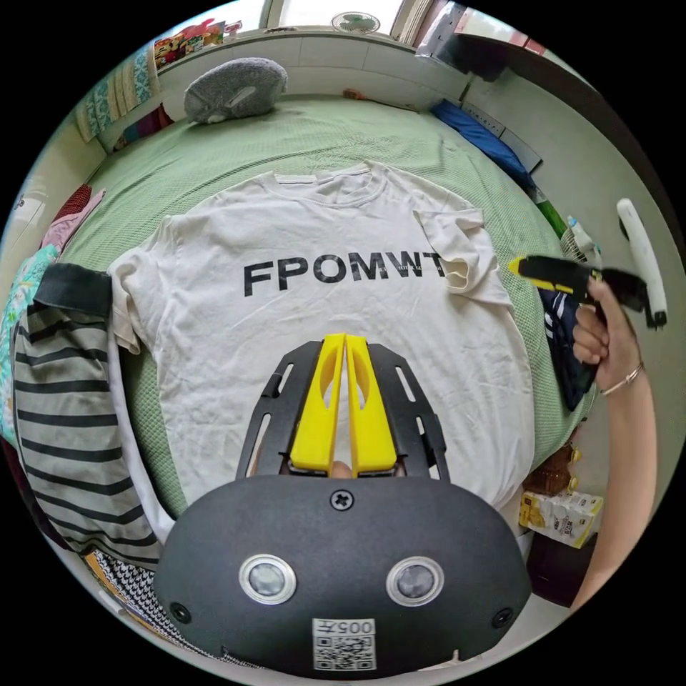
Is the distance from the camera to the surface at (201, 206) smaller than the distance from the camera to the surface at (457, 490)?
No.
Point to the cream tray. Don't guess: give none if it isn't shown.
none
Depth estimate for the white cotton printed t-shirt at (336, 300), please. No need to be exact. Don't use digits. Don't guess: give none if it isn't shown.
Twenty-five centimetres.
